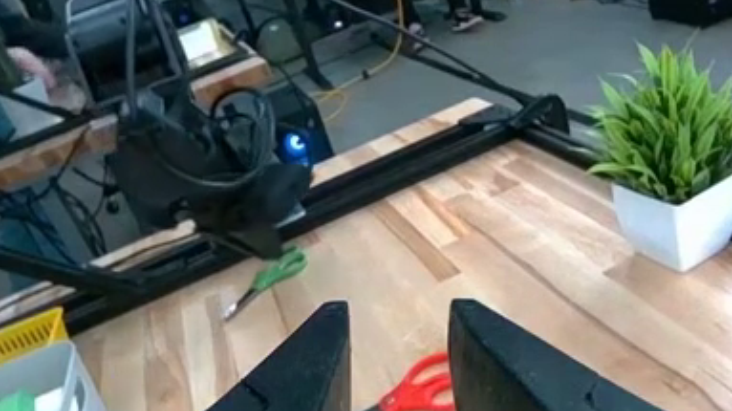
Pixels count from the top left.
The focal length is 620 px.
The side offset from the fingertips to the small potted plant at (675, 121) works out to 21.6 cm right.
